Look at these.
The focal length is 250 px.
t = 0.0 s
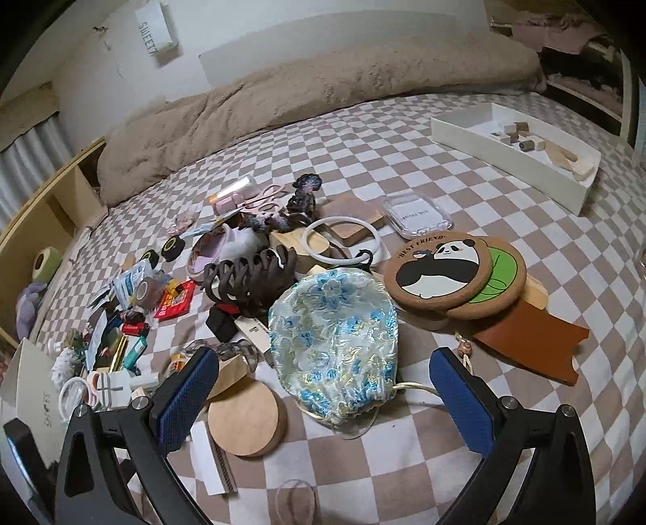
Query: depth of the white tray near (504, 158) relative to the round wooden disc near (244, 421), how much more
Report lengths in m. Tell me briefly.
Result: My estimate is 0.119 meters.
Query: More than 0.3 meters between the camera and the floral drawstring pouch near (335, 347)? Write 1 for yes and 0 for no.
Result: 0
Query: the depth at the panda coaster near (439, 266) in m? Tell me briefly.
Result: It's 0.191 meters away.
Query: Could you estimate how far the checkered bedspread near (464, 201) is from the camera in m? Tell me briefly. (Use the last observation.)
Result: 0.281 meters from the camera.
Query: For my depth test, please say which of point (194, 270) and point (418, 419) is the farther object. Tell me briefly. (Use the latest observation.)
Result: The farther one is point (194, 270).
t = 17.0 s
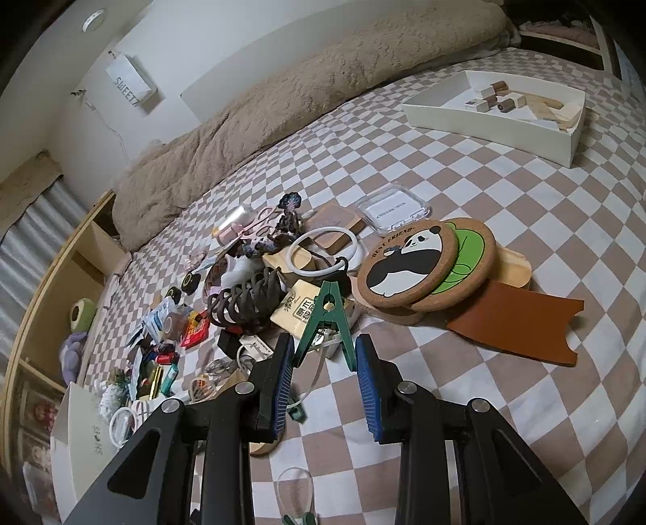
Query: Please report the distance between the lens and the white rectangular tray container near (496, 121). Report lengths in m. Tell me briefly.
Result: 0.228 meters from the camera.
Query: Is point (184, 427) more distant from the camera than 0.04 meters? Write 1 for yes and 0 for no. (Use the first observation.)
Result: 1
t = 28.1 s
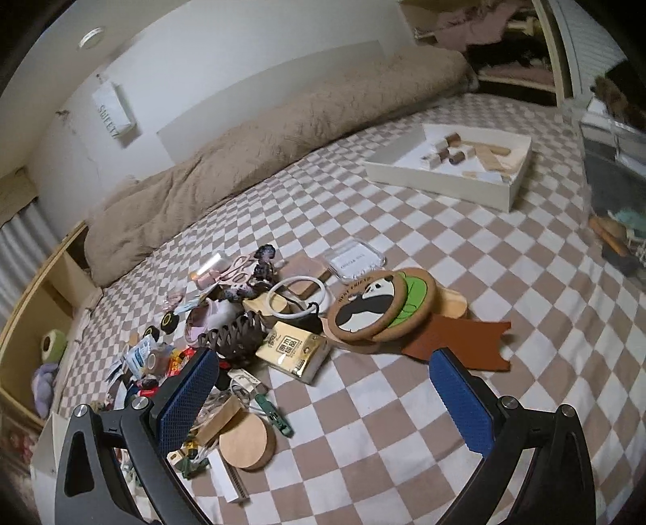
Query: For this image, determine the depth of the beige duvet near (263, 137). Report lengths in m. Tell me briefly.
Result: Its depth is about 0.755 meters.
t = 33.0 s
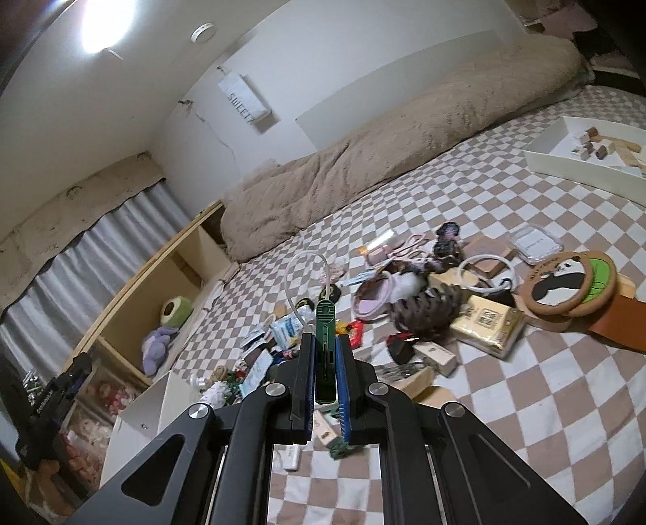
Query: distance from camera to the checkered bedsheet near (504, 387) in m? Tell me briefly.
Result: I'd estimate 0.177 meters.
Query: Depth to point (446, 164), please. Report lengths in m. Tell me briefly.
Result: 0.630 meters from the camera.
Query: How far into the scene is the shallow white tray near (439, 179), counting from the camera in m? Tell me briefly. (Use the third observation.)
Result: Depth: 0.366 meters.
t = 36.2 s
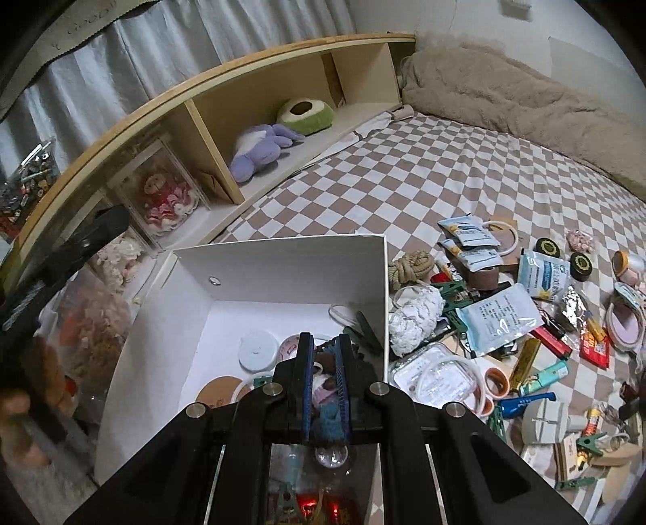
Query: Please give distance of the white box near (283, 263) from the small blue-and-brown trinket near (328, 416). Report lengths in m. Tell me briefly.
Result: 0.162 meters
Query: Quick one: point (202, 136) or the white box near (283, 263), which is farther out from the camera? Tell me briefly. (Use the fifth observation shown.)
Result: It's point (202, 136).
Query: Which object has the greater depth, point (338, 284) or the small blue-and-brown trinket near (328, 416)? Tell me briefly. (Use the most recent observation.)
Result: The more distant is point (338, 284).
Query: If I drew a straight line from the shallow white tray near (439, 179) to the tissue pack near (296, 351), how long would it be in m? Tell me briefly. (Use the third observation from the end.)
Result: Close to 0.348 meters.
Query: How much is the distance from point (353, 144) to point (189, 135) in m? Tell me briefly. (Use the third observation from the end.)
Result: About 0.745 meters apart.
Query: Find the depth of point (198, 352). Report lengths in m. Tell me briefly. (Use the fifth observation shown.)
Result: 0.312 meters.
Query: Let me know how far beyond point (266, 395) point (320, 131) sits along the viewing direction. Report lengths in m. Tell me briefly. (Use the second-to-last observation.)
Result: Estimated 0.950 meters.
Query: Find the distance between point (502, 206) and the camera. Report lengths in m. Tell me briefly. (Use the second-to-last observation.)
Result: The depth is 0.363 meters.
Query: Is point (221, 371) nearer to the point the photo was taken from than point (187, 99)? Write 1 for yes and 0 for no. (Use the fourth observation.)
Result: 1
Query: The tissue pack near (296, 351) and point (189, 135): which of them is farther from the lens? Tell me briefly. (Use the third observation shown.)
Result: Point (189, 135) is more distant.
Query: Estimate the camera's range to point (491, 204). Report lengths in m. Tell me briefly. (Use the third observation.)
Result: 0.316 meters.
